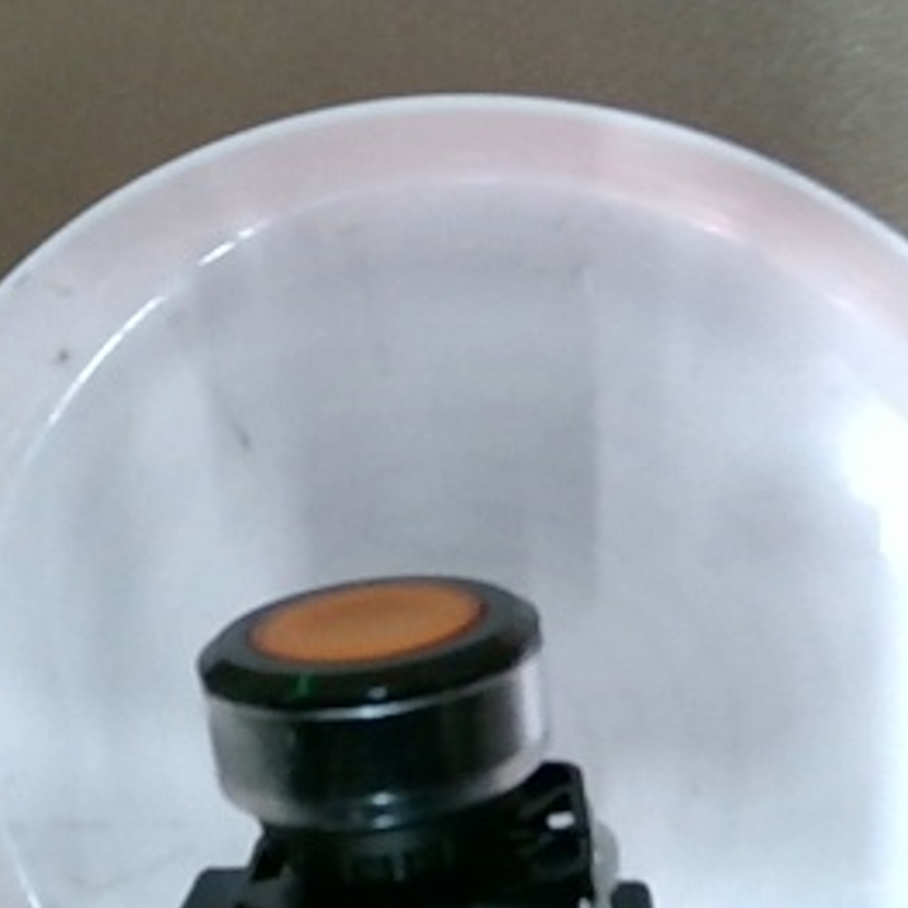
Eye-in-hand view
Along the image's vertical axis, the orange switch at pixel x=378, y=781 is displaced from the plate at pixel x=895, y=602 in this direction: down.
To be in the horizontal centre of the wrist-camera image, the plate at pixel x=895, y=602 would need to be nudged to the left.
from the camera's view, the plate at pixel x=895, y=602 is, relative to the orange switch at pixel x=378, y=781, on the right.
